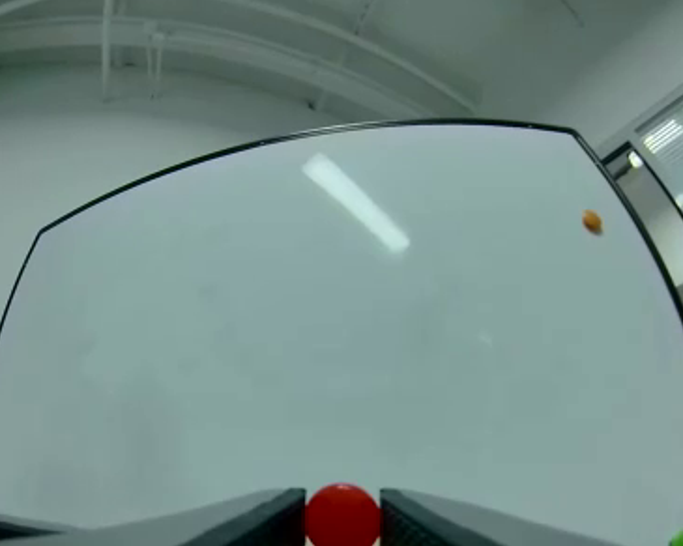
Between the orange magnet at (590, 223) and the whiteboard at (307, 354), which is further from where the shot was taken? orange magnet
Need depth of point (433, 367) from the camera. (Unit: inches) 9.2
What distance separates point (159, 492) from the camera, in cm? 18.8
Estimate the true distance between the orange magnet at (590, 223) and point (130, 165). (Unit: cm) 169.6
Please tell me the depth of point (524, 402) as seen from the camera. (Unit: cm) 20.4
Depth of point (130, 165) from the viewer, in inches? 48.0
